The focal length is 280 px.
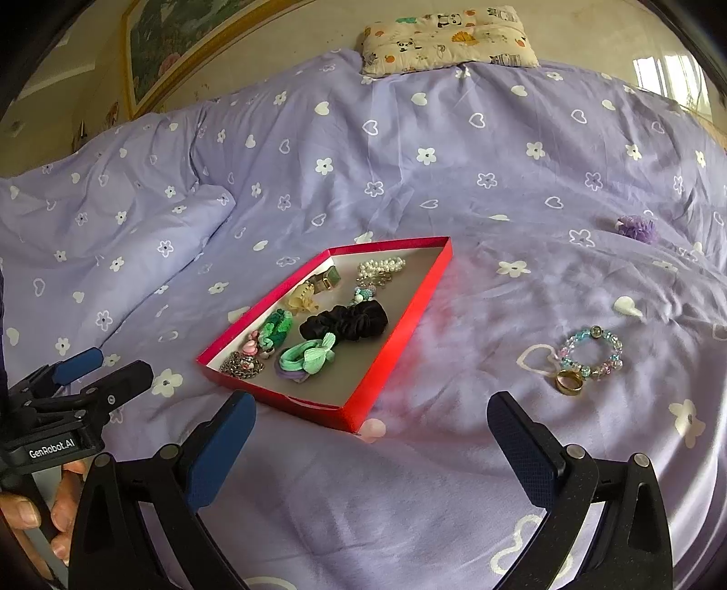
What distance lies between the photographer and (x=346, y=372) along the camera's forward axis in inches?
8.90

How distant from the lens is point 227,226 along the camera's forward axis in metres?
0.717

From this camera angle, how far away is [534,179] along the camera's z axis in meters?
0.456

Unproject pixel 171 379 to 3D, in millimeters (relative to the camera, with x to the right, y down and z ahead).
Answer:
(-230, 78, 259)

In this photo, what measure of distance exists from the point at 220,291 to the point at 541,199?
62.2 cm

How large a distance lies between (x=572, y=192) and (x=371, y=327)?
1.641ft

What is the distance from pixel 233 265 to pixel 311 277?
23.9 centimetres

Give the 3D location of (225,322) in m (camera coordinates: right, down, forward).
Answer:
(-0.204, 0.014, 0.360)

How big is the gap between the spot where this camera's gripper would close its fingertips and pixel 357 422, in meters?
0.054

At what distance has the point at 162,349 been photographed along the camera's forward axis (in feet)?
1.072

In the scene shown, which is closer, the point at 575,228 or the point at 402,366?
the point at 402,366

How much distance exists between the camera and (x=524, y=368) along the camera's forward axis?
18.4 centimetres

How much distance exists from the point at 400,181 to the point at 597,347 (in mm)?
511

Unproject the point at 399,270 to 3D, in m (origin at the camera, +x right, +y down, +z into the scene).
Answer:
(0.039, -0.054, 0.358)

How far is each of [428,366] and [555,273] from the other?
0.198 metres

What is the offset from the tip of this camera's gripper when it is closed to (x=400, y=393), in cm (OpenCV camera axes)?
(2.1, 2.3, 6.7)

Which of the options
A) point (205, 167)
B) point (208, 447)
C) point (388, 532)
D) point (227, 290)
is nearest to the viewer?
point (208, 447)

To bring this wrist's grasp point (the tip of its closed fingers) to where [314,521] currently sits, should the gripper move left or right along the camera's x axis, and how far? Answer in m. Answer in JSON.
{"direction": "left", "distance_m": 0.027}

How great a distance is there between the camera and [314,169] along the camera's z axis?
601 millimetres

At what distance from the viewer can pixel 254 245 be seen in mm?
589

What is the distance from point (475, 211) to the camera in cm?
43.9

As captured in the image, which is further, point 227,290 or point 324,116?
point 324,116

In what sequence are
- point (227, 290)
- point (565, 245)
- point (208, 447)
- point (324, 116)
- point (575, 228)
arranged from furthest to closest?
point (324, 116) → point (227, 290) → point (575, 228) → point (565, 245) → point (208, 447)

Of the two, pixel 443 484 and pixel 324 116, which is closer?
pixel 443 484

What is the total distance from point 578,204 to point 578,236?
139 millimetres

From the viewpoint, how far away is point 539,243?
1.065 ft

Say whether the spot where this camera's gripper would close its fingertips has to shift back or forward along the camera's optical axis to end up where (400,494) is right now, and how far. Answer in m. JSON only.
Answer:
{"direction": "back", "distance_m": 0.021}
